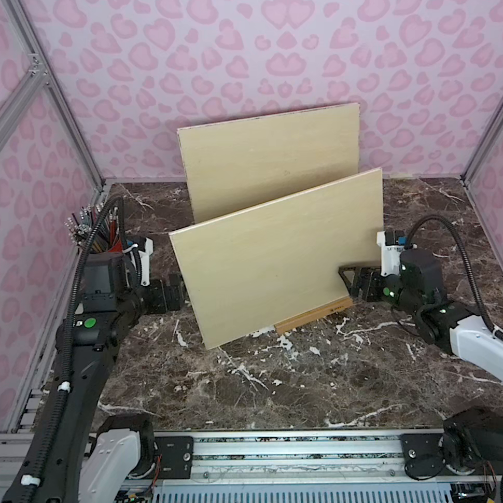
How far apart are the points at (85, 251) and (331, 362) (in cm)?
59.3
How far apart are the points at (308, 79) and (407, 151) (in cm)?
40.6
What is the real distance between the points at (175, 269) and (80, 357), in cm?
52.9
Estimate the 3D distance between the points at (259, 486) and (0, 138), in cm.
84.4
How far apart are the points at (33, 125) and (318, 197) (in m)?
0.722
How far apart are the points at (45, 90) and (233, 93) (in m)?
0.477
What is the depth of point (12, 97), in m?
0.859
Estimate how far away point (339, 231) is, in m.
0.822
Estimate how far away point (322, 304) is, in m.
0.899
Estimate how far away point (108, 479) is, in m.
0.535
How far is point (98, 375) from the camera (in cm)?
50.4
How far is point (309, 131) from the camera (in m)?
0.958
